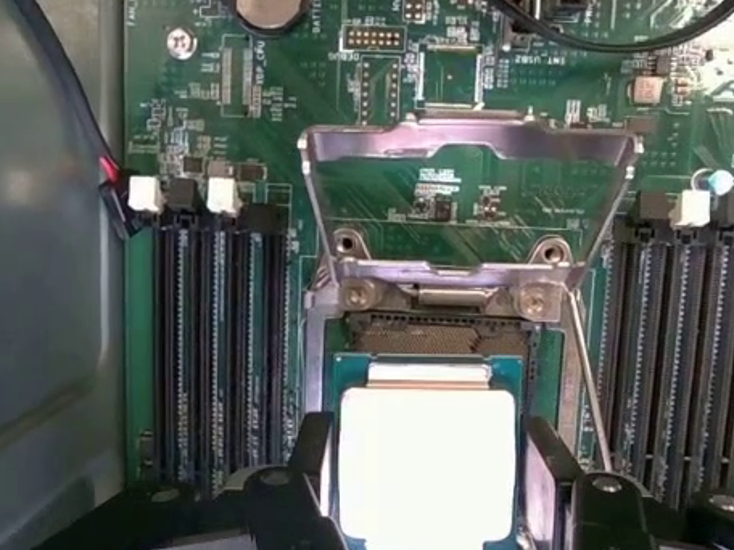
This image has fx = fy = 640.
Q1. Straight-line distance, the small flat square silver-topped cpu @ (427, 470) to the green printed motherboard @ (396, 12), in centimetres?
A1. 11.6 centimeters

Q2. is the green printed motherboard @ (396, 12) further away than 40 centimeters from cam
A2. No

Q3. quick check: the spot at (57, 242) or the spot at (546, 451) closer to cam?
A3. The spot at (546, 451)

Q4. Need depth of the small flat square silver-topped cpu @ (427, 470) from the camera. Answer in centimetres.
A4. 14.2 centimeters

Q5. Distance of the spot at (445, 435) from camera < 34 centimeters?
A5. Yes

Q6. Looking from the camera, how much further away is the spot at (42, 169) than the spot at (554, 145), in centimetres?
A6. 3.3 centimeters

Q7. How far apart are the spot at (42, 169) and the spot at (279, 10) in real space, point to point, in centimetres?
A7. 7.1 centimeters

